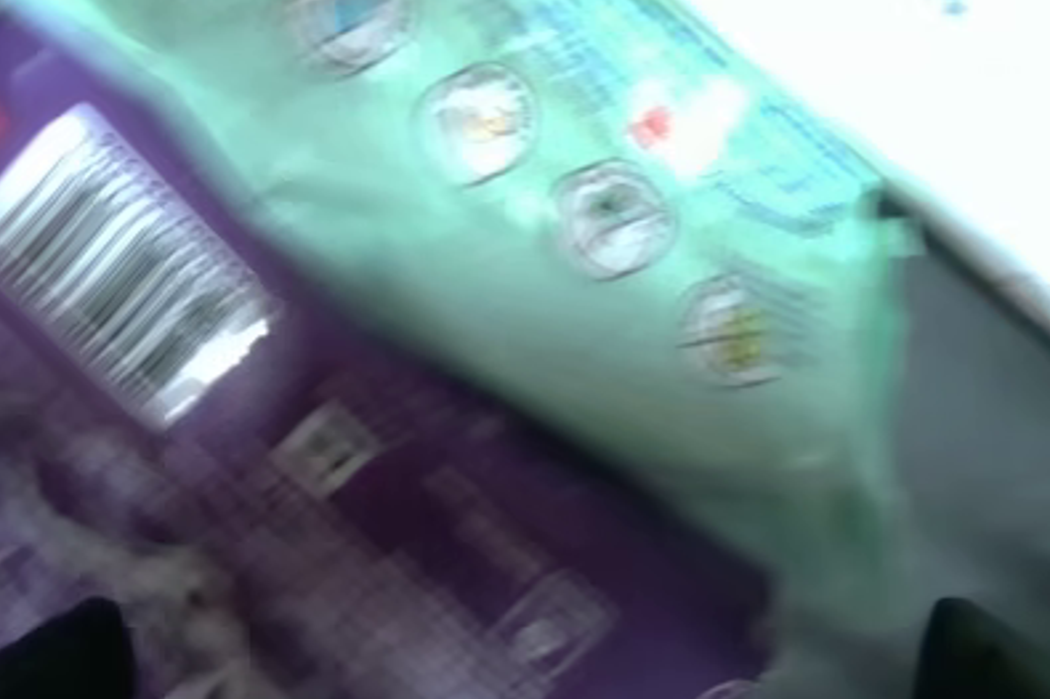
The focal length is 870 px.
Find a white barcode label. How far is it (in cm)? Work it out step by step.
Location: (83, 235)
Endpoints: (55, 337), (180, 202)
Size in the image = √((180 - 55)² + (337 - 202)²) = 184 px
Real size ≈ 2.4 cm
Depth = focal length × real size / size in the image = 870 × 2.4 / 184 = 11.3 cm
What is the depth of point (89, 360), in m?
0.112
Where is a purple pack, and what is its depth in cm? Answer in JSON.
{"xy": [35, 407], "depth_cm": 11.3}
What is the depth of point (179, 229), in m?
0.110
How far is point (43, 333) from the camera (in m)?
0.112
